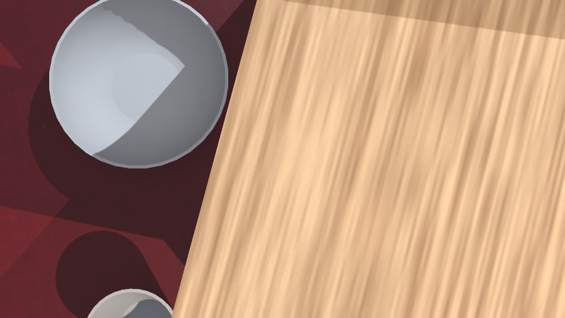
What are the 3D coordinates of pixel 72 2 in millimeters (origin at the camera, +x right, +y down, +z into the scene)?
(-220, -163, 920)

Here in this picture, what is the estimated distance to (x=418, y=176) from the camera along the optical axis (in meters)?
0.335

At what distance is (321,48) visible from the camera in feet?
1.115

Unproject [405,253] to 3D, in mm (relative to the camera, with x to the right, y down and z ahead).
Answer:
(47, 36, 333)

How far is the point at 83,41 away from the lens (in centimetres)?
88.6

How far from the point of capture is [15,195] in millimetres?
902

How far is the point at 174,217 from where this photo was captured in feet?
2.950

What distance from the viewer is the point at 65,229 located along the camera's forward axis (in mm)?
898

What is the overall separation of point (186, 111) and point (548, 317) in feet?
2.015

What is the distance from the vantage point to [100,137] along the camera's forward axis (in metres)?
0.884

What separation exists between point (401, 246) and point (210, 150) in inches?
23.07

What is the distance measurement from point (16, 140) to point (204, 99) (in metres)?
0.199

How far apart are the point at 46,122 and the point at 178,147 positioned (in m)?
0.147

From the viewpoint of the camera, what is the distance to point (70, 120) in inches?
34.22

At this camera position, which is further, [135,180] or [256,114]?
[135,180]

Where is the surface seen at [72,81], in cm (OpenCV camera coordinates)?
(-21.1, -7.8, 88.5)

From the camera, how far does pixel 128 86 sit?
0.908 metres

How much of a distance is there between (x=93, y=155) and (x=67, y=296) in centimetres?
15.3

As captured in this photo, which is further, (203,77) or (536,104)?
(203,77)

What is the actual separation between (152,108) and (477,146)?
608 mm
